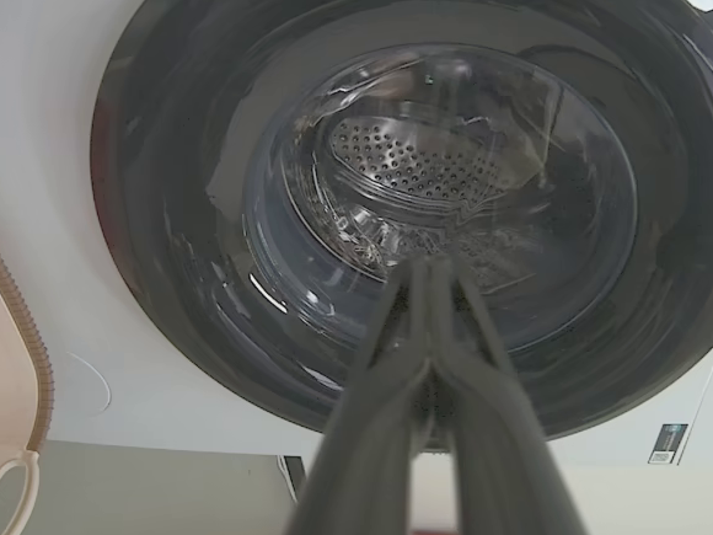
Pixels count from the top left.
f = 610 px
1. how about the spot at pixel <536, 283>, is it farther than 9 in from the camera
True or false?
True
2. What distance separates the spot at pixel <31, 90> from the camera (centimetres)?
44 cm
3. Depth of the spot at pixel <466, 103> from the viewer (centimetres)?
44 cm
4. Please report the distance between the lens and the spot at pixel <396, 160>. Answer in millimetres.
484 mm
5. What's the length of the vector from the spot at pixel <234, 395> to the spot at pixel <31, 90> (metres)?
0.34 m
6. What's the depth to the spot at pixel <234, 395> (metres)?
0.65 m
